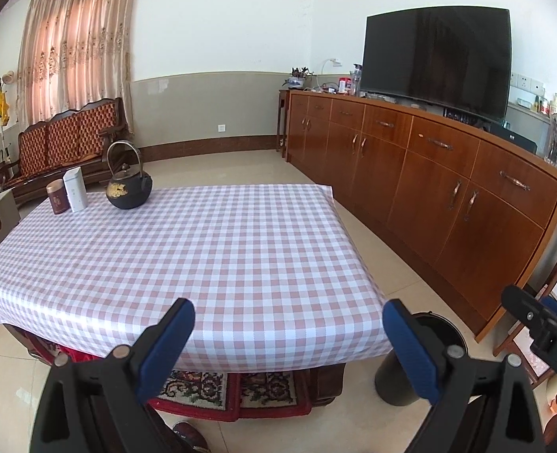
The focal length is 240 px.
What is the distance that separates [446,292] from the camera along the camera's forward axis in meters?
0.889

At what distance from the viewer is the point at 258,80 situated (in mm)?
2423

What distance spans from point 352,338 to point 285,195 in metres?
0.454

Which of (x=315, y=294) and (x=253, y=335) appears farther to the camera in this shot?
(x=315, y=294)

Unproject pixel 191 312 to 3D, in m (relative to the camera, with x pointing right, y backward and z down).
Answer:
(-0.043, -0.108, 0.042)

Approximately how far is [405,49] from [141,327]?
1836 millimetres

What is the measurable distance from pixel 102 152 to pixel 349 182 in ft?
6.960

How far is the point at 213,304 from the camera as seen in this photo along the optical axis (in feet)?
1.138

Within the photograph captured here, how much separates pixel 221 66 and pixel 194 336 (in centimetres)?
280.0

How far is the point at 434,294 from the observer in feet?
3.119

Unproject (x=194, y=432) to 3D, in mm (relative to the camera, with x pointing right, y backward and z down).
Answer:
(-231, -443, 549)

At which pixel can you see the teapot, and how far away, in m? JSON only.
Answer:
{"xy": [128, 191], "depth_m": 0.560}

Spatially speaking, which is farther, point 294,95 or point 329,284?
point 294,95

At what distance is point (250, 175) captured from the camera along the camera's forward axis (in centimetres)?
214.9

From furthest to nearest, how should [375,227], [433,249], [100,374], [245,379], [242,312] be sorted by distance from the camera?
[375,227] → [433,249] → [245,379] → [242,312] → [100,374]

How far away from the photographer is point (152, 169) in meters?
2.292

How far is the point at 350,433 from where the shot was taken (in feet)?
1.570

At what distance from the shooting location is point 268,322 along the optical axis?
32.3cm

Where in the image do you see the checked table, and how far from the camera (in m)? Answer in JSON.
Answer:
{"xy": [221, 248], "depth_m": 0.470}
